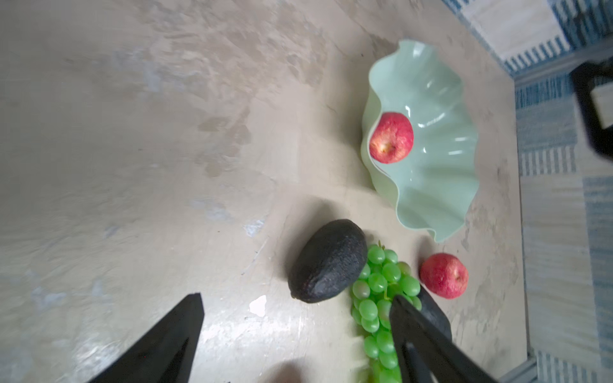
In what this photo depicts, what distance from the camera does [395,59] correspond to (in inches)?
10.03

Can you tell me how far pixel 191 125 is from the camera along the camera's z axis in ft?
0.616

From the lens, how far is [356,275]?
20.6cm

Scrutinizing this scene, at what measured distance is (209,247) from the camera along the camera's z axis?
187 millimetres

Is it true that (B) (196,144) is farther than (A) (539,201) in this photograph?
No

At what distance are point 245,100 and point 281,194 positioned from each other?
0.095m

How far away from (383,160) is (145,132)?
241 mm

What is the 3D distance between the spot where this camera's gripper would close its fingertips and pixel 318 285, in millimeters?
101

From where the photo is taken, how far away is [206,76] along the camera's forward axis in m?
0.197

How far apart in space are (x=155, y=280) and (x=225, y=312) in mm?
63

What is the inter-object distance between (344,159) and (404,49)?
0.141m

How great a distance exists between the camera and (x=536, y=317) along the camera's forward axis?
55.0 centimetres

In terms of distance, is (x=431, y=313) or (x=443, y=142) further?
(x=443, y=142)

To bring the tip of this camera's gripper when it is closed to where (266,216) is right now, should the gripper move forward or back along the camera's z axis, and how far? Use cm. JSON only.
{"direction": "forward", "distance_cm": 12.1}

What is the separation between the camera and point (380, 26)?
33.4cm

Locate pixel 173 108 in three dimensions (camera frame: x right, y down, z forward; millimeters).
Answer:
(-103, -60, 182)

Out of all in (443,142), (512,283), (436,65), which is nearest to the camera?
(436,65)

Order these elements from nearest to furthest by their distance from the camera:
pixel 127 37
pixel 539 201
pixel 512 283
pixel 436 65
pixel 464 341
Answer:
pixel 127 37 → pixel 436 65 → pixel 464 341 → pixel 512 283 → pixel 539 201

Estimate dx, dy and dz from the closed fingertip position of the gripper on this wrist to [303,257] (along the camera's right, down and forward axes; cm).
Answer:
(0.9, 1.3, 11.1)

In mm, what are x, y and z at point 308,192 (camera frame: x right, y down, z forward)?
(15, 7, 243)

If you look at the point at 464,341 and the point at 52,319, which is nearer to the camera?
the point at 52,319

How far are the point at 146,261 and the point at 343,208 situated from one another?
0.665ft

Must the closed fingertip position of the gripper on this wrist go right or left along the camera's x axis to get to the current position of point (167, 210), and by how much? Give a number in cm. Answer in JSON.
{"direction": "left", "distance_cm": 10.3}

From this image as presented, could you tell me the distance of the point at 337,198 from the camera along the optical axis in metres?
0.263

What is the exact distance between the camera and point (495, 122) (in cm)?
54.4

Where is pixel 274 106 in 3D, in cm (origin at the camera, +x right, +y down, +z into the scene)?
(-2.2, -7.9, 23.0)

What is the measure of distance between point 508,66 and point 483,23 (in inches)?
8.32
